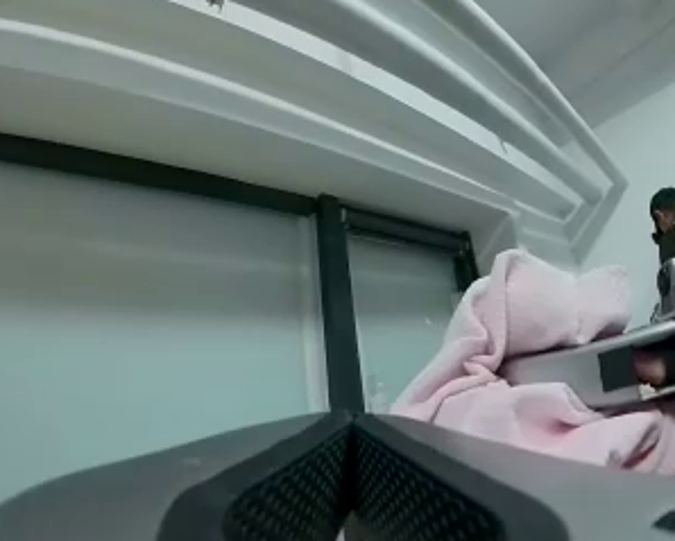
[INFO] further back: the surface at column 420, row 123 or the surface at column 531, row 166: the surface at column 531, row 166
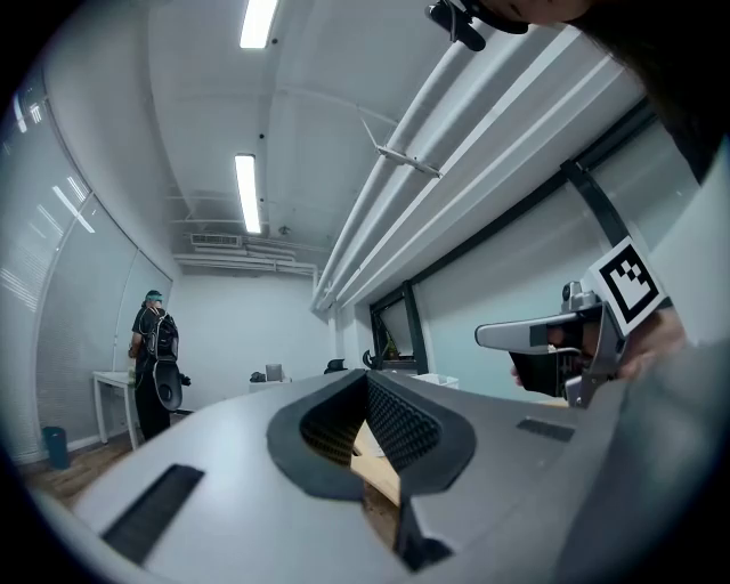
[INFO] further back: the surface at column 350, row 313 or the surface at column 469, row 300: the surface at column 350, row 313
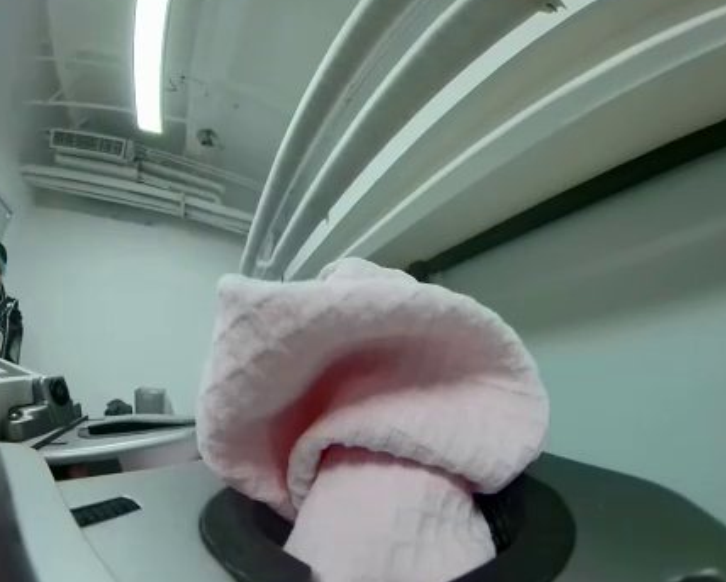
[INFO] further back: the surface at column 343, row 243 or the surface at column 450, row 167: the surface at column 343, row 243
